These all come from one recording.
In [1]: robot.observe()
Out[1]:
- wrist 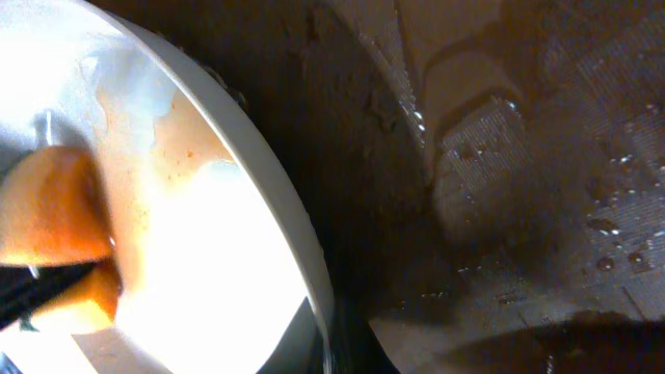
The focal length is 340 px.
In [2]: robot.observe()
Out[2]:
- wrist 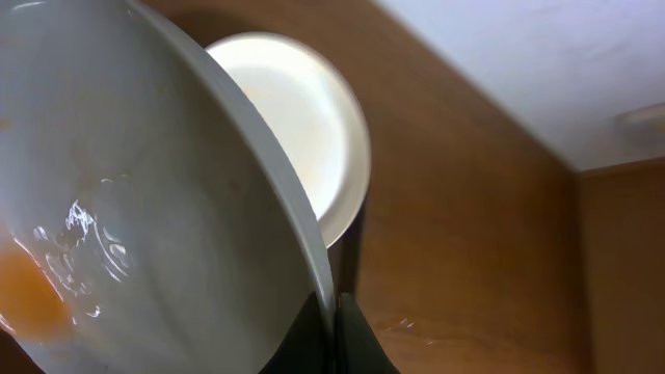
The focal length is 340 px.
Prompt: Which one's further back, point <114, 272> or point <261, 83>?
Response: point <261, 83>

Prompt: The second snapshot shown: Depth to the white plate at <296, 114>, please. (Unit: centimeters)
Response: 31.7

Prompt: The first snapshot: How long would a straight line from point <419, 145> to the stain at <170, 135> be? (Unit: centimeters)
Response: 7.9

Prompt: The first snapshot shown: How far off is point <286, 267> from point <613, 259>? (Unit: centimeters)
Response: 8.0

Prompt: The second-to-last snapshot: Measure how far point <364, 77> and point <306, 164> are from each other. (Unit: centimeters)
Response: 2.9

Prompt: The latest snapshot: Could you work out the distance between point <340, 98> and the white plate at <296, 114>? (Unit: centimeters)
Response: 4.5

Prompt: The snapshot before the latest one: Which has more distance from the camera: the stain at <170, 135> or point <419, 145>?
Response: stain at <170, 135>

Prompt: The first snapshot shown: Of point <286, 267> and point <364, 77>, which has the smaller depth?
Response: point <364, 77>

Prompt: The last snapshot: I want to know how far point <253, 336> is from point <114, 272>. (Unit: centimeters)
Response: 8.0

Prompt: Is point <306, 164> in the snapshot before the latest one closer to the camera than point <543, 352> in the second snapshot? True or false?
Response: true

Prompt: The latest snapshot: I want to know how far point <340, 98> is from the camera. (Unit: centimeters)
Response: 32.4

